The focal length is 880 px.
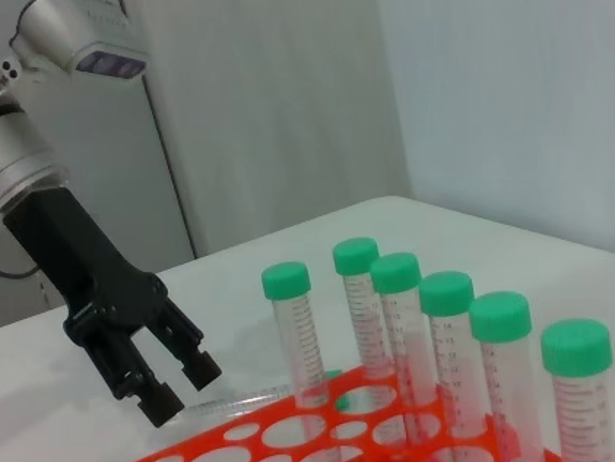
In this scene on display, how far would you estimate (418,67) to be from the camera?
2.726 ft

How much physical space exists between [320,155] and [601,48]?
2.695ft

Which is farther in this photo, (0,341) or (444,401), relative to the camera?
(0,341)

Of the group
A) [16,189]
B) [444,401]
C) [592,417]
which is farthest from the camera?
[16,189]

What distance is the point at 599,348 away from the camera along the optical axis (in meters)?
0.276

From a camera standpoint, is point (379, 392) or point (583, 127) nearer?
point (379, 392)

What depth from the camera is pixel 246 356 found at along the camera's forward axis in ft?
2.074

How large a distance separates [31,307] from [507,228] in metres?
1.548

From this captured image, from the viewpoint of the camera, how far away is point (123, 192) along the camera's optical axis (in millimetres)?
2072

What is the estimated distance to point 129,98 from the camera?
6.625 feet

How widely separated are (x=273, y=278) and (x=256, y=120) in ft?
4.013

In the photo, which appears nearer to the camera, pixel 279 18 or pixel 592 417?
pixel 592 417

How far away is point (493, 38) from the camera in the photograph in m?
0.722

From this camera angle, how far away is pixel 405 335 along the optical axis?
0.389m

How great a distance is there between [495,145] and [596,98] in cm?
13.6

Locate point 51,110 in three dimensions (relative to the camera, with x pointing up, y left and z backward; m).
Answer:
(0.264, 0.558, -1.968)

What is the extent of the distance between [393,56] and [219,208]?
108.7cm

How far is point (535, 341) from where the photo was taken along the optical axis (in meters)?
0.559

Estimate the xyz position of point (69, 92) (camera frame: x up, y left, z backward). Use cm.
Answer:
(30.3, 52.1, -197.1)

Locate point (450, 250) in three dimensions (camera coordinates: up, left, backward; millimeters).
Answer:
(-17, -123, -752)

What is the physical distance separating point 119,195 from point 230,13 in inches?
26.79

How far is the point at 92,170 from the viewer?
203.4 centimetres

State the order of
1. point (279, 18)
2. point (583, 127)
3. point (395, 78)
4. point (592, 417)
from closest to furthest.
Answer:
1. point (592, 417)
2. point (583, 127)
3. point (395, 78)
4. point (279, 18)
